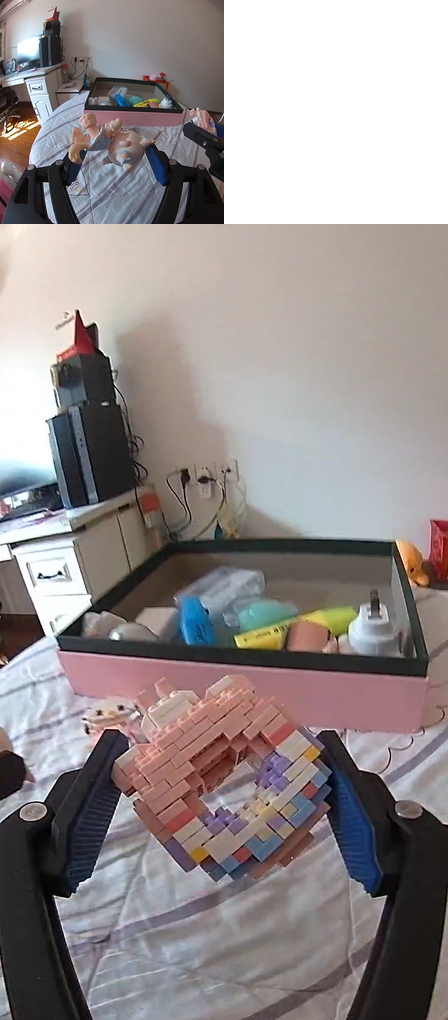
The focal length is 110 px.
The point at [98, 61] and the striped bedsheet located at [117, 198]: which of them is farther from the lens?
the point at [98, 61]
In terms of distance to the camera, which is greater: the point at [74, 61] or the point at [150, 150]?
the point at [74, 61]
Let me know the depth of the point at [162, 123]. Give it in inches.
about 11.0 inches
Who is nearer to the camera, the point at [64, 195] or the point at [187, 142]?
the point at [64, 195]
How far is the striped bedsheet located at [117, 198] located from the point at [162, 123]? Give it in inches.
about 9.0 inches
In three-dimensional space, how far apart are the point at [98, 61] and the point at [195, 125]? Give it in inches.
about 55.0 inches
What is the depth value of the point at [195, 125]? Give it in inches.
about 3.9 inches
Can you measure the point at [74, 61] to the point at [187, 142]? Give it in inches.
about 57.3 inches
